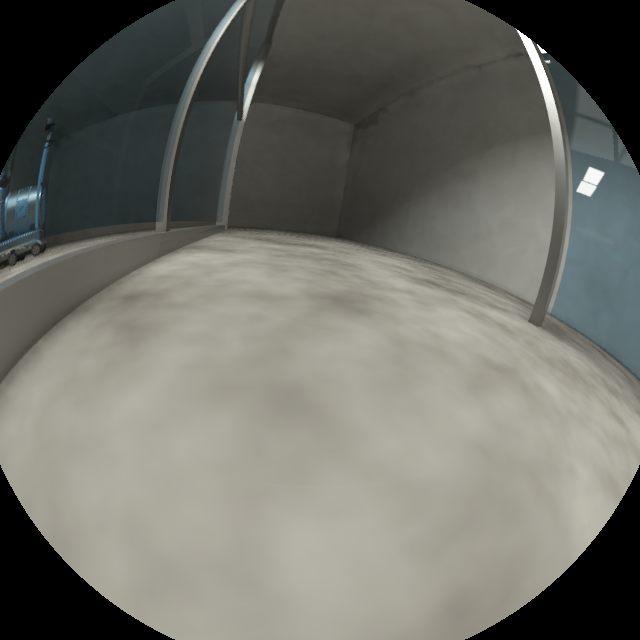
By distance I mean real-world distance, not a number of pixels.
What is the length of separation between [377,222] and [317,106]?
3705mm

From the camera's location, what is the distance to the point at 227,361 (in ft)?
0.402

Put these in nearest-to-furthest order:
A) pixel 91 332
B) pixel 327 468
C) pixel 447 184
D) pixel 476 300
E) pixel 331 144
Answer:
pixel 327 468
pixel 91 332
pixel 476 300
pixel 447 184
pixel 331 144

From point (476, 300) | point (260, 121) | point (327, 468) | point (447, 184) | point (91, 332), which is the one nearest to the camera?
point (327, 468)

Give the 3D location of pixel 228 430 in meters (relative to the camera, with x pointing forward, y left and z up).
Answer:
(0.078, 0.040, -0.049)

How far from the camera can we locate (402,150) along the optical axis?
284.8cm

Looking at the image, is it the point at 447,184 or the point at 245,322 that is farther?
the point at 447,184

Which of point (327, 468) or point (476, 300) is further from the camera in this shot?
point (476, 300)

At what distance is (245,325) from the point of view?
0.554ft

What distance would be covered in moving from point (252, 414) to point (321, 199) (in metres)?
5.950

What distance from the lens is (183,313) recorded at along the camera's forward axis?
0.169 m

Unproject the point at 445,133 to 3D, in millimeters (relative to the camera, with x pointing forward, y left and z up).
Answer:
(1907, -1908, 2836)

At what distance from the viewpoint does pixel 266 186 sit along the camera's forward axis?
4459 millimetres

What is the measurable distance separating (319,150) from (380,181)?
2221 millimetres

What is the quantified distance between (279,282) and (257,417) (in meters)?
0.239

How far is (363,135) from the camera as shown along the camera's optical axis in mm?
3903

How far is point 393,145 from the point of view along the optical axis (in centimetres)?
303.2

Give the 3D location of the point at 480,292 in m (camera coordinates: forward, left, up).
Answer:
(0.718, -0.685, 0.117)

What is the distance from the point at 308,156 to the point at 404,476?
241.58 inches

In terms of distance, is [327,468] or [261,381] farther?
[261,381]

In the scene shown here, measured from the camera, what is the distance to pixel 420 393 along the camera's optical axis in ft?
0.394

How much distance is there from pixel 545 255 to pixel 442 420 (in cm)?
249.2

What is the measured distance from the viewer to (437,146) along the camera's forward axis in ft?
6.999
